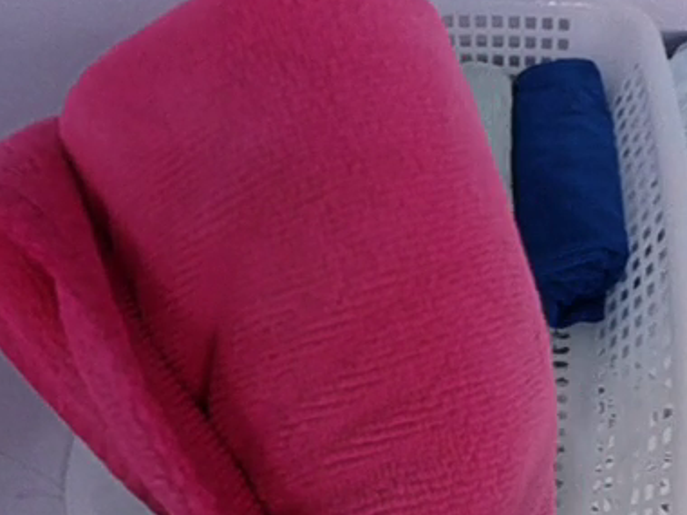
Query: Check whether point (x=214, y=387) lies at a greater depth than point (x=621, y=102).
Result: no
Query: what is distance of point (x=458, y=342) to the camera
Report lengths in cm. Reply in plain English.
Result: The depth at point (x=458, y=342) is 6.8 centimeters.
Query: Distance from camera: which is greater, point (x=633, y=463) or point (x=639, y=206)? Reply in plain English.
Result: Of point (x=633, y=463) and point (x=639, y=206), the camera is farther from point (x=639, y=206).
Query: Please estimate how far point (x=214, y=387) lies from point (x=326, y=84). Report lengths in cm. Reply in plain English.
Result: distance from point (x=214, y=387) to point (x=326, y=84) is roughly 3.7 centimeters
